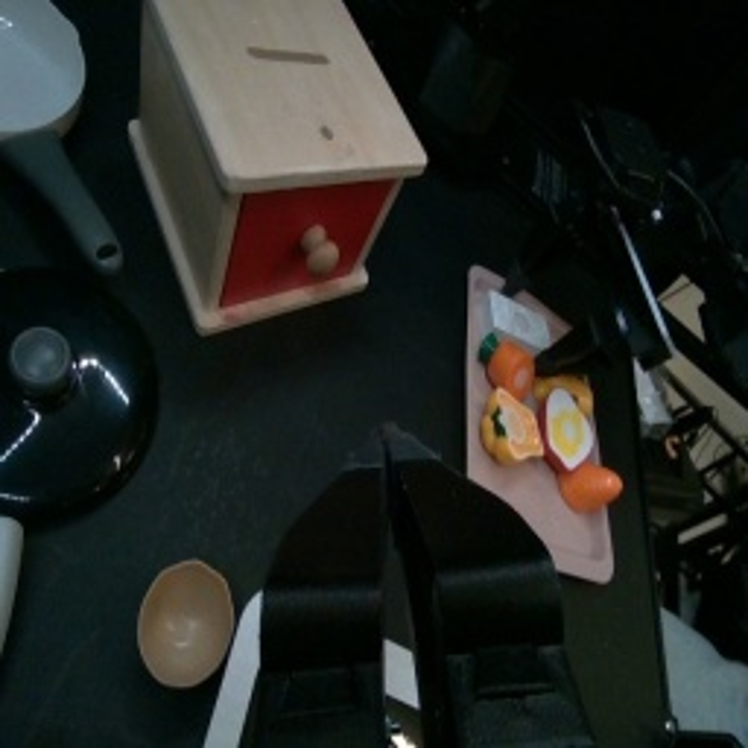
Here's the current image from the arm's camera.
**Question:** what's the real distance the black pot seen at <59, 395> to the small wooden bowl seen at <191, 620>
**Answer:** 10.7 centimetres.

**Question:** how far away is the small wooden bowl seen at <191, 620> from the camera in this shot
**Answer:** 21.9 centimetres.

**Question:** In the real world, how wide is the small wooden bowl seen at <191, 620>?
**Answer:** 4.2 centimetres.

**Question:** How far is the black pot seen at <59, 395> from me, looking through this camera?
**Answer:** 22.6 centimetres.

